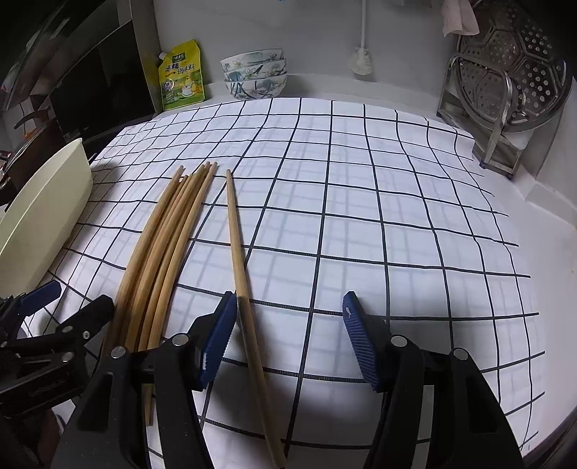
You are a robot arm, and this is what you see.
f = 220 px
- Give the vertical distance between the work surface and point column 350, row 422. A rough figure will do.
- 0 centimetres.
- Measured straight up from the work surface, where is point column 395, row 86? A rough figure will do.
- 4 centimetres.
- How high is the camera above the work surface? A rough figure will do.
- 13 centimetres.
